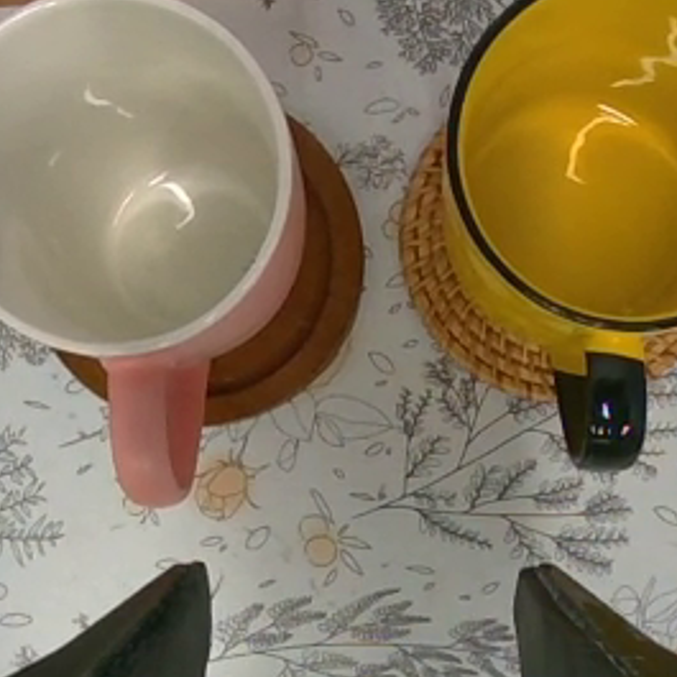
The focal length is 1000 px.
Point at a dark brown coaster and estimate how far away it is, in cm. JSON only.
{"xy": [287, 358], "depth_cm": 32.2}
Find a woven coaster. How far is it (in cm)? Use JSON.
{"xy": [507, 361], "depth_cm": 32.3}
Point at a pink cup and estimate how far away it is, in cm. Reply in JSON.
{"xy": [116, 195], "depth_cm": 31.0}
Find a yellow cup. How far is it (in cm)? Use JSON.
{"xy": [632, 118], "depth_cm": 30.9}
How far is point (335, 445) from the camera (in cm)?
33.1
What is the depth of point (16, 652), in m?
0.34
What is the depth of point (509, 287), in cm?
23.9
